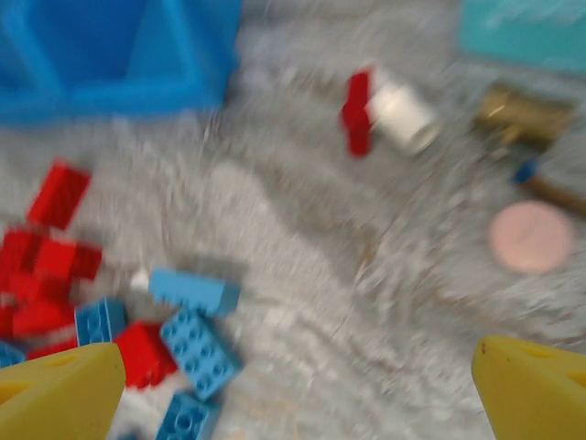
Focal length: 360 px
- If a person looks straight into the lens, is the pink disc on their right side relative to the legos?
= no
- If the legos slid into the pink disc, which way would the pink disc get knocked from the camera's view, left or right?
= right
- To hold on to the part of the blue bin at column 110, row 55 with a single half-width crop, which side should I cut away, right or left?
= right
